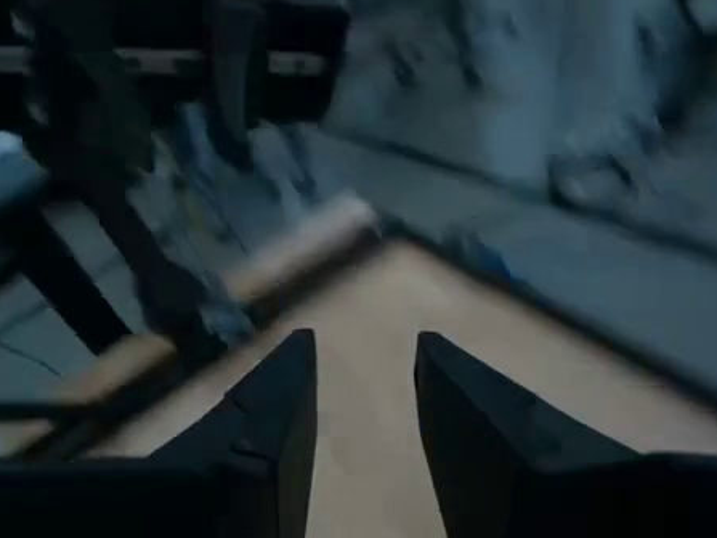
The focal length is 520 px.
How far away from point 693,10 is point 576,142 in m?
0.626

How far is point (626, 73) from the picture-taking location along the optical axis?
245.4cm

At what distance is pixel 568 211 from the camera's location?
78.25 inches

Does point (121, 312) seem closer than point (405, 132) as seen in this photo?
Yes

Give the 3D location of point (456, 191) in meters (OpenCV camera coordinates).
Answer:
(0.417, -0.335, 2.326)

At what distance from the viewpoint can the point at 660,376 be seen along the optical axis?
1.865ft

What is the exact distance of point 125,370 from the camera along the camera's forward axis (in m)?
0.787

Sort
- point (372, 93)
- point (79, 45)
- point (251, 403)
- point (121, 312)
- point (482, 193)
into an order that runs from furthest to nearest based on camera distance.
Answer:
point (372, 93) → point (482, 193) → point (121, 312) → point (79, 45) → point (251, 403)

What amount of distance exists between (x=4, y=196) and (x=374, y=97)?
2.971 m

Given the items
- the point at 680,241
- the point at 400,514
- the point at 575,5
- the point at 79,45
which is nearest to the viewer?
the point at 79,45

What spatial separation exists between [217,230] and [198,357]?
1.938m

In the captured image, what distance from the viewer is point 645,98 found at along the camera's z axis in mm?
2387

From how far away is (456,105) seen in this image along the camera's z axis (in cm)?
305.1

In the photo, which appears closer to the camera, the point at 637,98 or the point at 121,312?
the point at 121,312

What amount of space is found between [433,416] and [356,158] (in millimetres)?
2872

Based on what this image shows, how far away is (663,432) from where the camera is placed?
0.525 m

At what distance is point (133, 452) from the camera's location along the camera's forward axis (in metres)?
0.674

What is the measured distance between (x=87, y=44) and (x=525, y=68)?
3156mm

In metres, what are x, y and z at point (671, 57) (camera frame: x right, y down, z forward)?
(1.308, -0.893, 2.314)

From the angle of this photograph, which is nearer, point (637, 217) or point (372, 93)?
point (637, 217)

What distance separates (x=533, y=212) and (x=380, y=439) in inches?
64.10

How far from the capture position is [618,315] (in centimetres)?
155.0

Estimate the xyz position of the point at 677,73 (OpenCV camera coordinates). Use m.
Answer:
(1.332, -0.823, 2.312)
